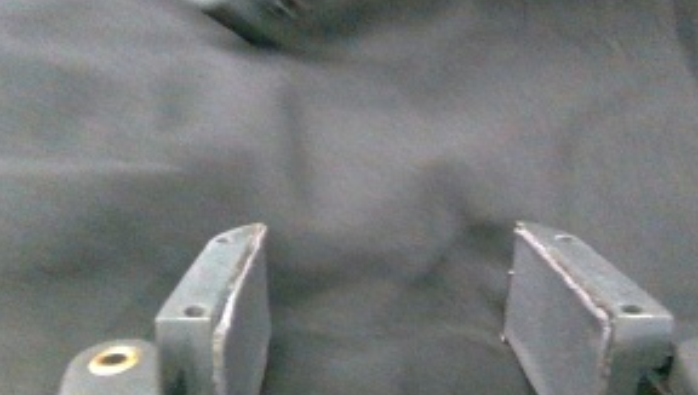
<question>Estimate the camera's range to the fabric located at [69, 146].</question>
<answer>About 16.1 centimeters from the camera.</answer>
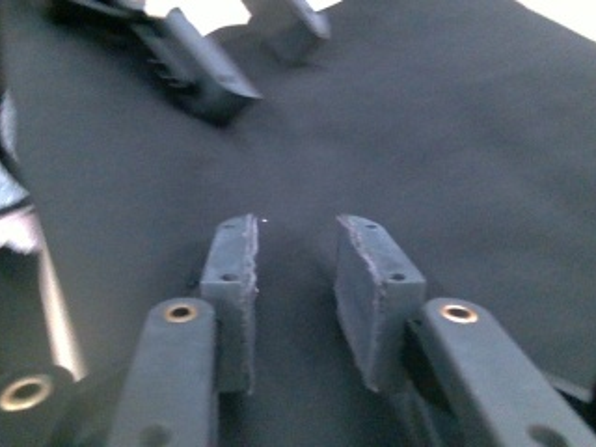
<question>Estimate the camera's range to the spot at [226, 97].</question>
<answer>About 16.6 centimeters from the camera.</answer>
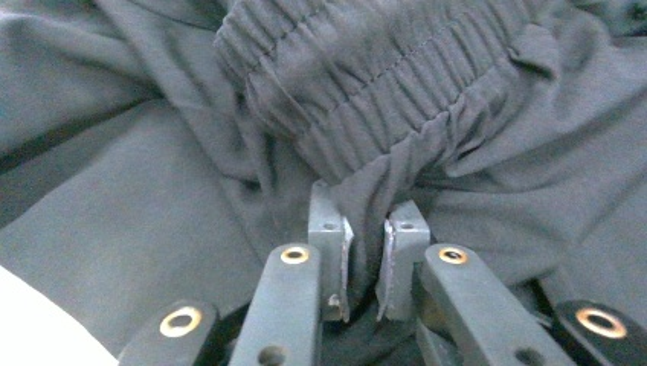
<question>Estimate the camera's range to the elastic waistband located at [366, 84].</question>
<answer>About 9.2 centimeters from the camera.</answer>
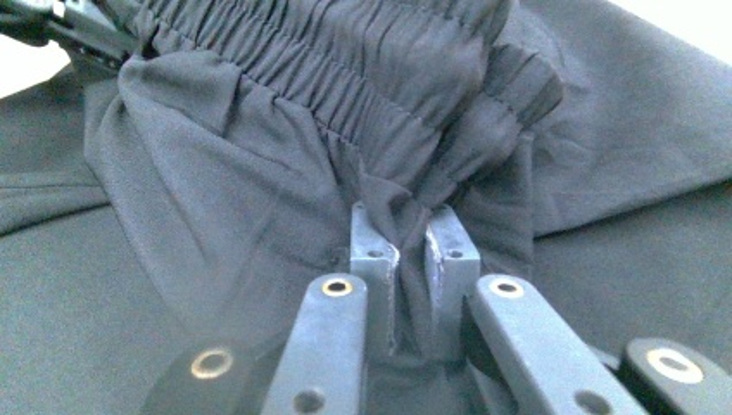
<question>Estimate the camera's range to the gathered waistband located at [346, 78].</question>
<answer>About 12.4 centimeters from the camera.</answer>
